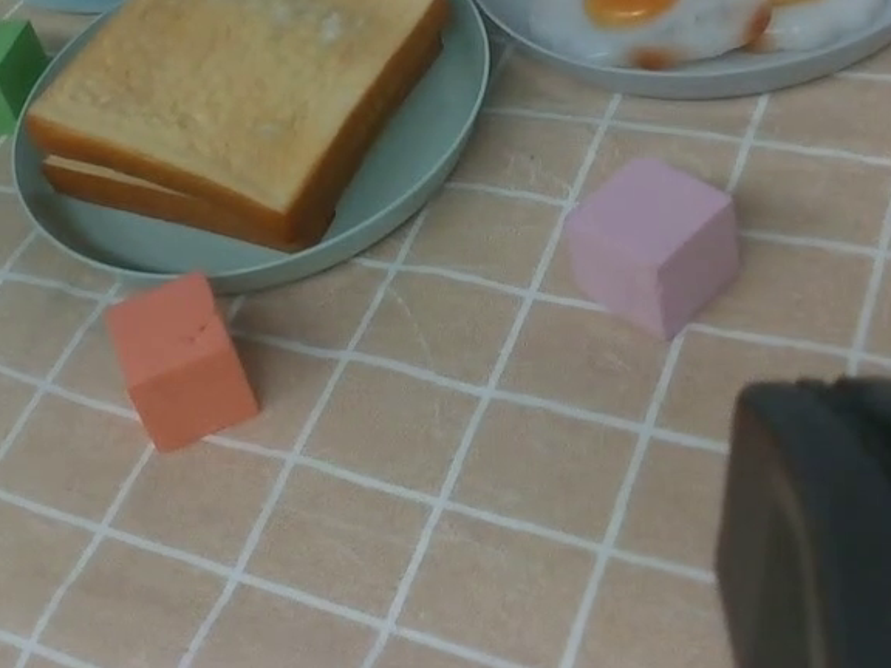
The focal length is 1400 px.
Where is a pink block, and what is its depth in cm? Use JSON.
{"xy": [653, 237], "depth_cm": 40.5}
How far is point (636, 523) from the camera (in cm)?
38.0
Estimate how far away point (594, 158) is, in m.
0.481
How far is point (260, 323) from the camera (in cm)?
46.8
